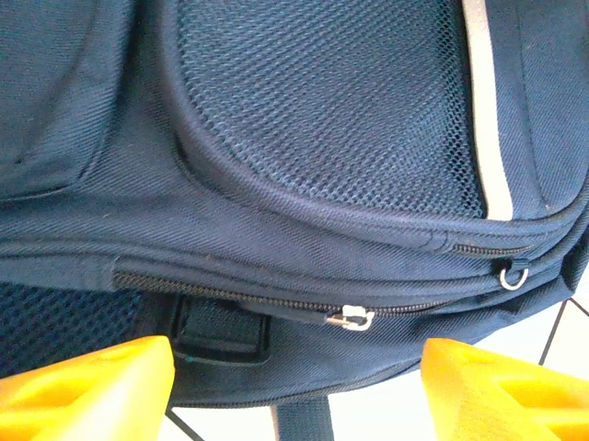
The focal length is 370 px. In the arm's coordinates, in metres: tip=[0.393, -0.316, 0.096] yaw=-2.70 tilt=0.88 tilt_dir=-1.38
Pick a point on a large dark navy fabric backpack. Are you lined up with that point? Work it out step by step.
Large dark navy fabric backpack: at (299, 188)
Where the gripper would land if it went straight down: (269, 358)
Error right in the image ~ -0.004 m
Error up in the image ~ 0.038 m
Image right, in the arm's axes = (cos(yaw), sin(yaw)) = (cos(-2.70), sin(-2.70)) = (-0.904, -0.427)
Image up, in the arm's axes = (-sin(yaw), cos(yaw)) = (0.427, -0.904)
Move = error right * image right + error up * image up = -0.004 * (-0.904, -0.427) + 0.038 * (0.427, -0.904) = (0.020, -0.033) m
Goal = tip + move = (0.393, -0.316) + (0.020, -0.033) = (0.413, -0.349) m
Length of the move = sqrt(0.020**2 + (-0.033)**2) = 0.039 m
Lined up (within 0.02 m)? 0.039 >= 0.02, so no
